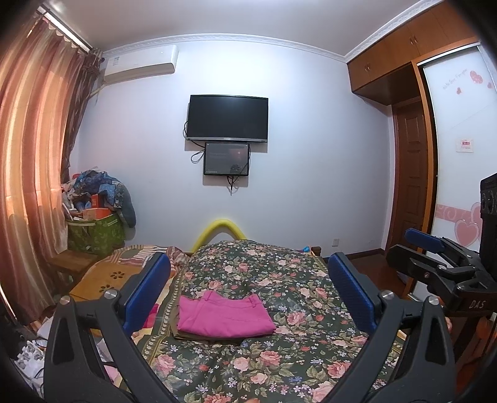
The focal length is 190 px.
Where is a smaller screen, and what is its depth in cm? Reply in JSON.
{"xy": [226, 159], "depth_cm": 163.0}
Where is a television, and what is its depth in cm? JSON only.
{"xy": [227, 118], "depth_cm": 158.0}
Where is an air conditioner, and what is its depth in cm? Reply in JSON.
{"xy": [141, 64], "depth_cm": 131.2}
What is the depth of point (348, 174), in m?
1.915
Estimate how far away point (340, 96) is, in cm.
178.4
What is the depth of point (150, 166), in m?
1.608
